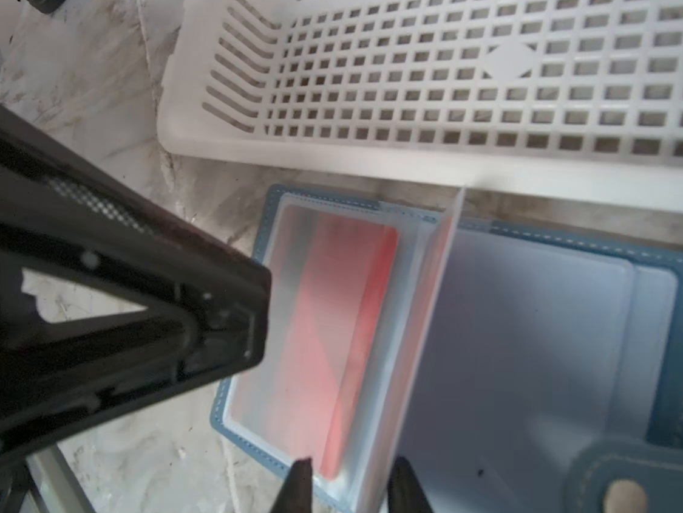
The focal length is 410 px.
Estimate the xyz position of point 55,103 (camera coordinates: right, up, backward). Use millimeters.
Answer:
(-242, 121, -349)

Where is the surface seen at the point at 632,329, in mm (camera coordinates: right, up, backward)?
(75, -17, -104)

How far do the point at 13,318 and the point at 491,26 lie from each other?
16.5 centimetres

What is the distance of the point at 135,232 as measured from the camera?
2.91 inches

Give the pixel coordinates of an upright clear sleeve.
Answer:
(411, 352)

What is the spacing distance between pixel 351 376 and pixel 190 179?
0.479 feet

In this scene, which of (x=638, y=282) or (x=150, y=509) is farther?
(x=150, y=509)

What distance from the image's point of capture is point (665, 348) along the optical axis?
10.1 cm

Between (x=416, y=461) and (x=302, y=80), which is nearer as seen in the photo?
(x=416, y=461)

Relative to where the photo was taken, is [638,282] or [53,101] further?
[53,101]

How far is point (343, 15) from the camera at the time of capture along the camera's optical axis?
0.599 ft

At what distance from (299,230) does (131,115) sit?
18.3 centimetres

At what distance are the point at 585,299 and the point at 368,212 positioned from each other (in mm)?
75

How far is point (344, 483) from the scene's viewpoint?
145 mm

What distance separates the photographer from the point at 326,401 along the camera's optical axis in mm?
147

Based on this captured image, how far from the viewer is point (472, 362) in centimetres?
12.4

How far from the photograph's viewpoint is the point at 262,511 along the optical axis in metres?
0.17

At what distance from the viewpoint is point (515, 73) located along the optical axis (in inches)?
5.34
